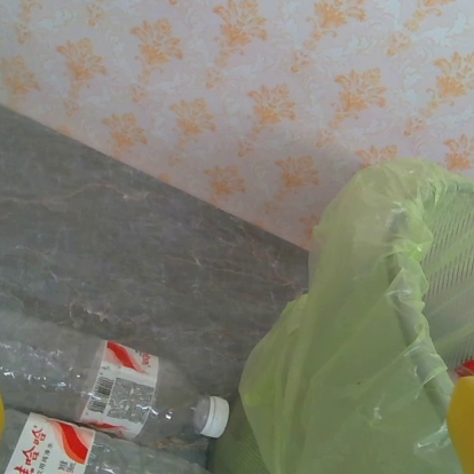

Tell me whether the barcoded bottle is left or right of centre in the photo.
Left.
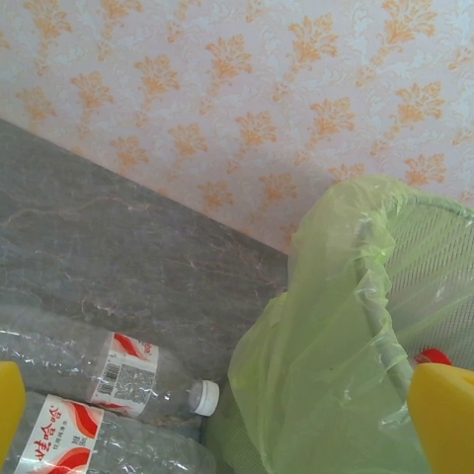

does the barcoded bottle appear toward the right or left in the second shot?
Left.
